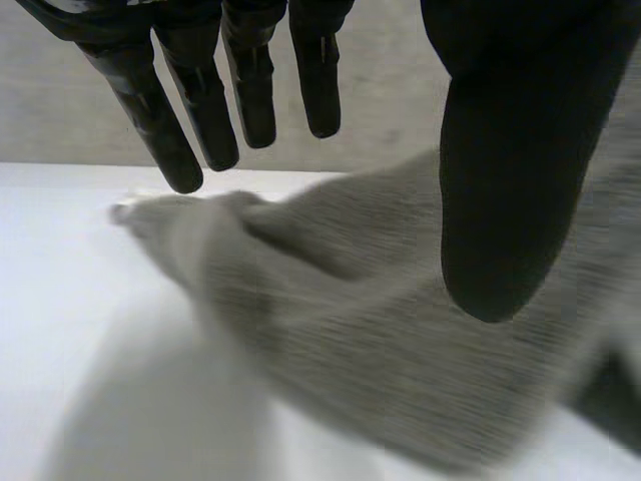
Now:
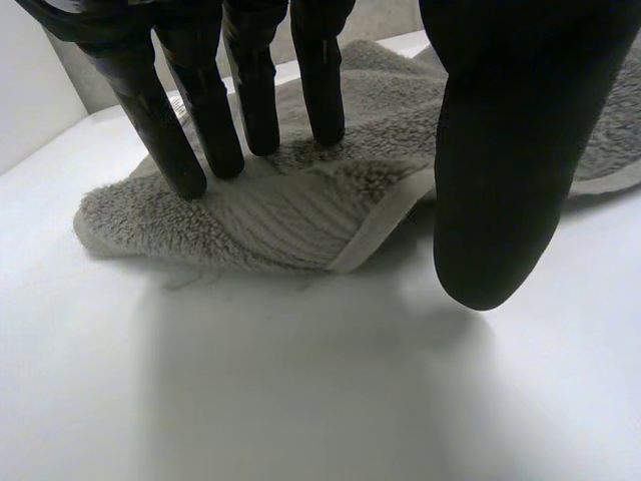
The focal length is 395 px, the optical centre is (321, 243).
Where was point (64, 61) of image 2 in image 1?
out of view
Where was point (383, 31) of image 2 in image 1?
[244, 164]
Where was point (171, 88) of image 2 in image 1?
[13, 161]
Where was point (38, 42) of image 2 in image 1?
out of view
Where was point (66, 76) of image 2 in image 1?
out of view
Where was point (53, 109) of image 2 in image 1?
out of view
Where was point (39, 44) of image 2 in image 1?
out of view
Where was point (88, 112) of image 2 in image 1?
out of view
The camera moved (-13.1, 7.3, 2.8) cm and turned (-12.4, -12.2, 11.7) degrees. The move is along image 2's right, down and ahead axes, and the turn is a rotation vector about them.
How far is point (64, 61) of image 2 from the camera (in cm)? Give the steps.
Same point in image 1: out of view, so can't triangulate
Estimated depth ≈ 59.6 cm
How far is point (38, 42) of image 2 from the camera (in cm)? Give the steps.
Same point in image 1: out of view, so can't triangulate
Estimated depth ≈ 55.1 cm
